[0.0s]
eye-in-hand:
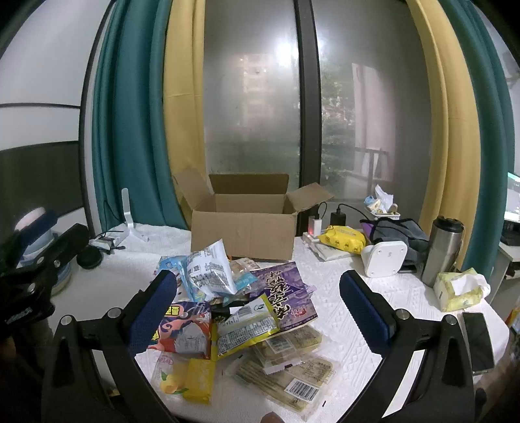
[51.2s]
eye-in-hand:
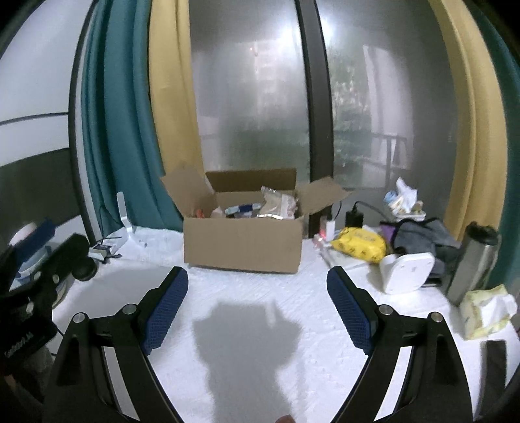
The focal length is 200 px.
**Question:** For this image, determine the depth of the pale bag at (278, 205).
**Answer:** 48.6 cm

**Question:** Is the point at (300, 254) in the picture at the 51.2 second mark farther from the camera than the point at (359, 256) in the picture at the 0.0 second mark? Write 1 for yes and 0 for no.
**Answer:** 0

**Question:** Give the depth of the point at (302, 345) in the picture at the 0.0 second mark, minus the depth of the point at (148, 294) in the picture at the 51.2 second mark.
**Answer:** 12.8 cm

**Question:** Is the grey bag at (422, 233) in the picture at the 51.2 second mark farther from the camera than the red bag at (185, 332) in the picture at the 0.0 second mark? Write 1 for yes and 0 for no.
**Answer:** 1

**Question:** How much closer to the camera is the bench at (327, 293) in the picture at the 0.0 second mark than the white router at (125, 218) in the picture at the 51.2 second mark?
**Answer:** 21.0 cm

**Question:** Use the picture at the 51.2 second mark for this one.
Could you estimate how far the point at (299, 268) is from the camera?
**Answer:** 46.0 cm

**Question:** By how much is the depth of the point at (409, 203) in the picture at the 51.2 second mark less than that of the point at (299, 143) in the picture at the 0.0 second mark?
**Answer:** 30.1 cm

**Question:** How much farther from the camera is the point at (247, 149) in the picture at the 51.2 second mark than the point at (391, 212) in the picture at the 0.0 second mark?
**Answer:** 13.6 cm

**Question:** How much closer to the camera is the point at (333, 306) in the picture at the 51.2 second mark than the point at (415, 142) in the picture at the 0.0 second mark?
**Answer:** 34.6 cm

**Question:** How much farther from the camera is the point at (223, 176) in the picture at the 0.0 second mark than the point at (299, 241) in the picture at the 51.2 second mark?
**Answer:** 23.0 cm

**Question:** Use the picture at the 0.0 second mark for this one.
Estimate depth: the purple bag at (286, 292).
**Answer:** 30.8 cm

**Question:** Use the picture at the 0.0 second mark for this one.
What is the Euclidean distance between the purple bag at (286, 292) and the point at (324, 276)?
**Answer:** 18.5 cm

